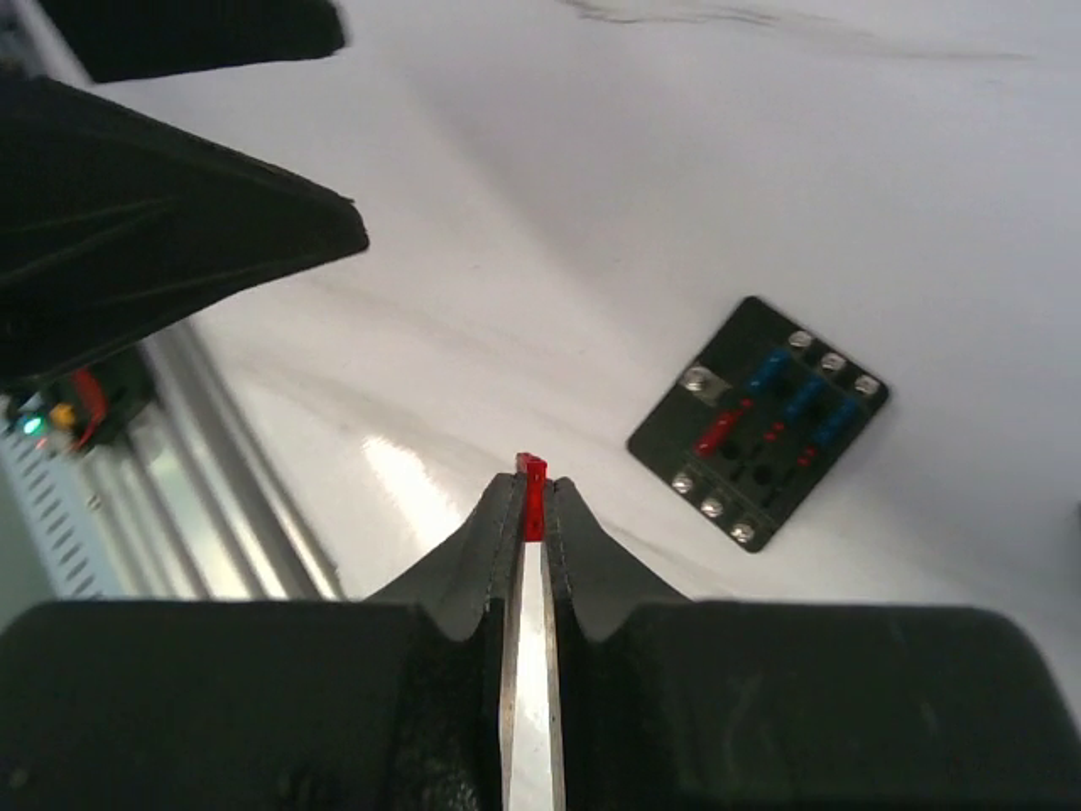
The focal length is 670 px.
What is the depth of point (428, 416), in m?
0.324
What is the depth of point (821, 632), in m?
0.033
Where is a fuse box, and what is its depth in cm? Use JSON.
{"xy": [760, 443], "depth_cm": 25.3}
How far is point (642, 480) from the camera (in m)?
0.286
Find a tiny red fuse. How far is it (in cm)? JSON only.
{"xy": [532, 478], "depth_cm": 13.9}
